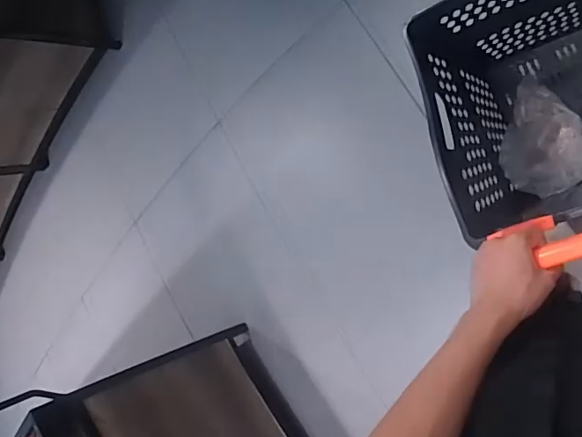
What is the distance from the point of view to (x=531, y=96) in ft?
3.796

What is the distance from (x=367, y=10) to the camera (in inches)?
61.53

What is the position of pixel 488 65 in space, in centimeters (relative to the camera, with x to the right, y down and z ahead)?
(45.0, -38.0, 121.9)

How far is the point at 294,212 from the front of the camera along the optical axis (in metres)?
1.706

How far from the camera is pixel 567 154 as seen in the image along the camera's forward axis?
3.473ft

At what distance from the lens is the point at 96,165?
7.774 ft

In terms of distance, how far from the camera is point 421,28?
960 millimetres

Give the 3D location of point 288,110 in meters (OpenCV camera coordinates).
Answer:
(-0.020, -0.346, 1.739)

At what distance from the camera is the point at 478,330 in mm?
465

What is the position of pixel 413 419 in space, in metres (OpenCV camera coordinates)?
(0.094, 0.159, 0.404)

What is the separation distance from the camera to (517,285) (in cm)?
49.7

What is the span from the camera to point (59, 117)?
2.529 metres
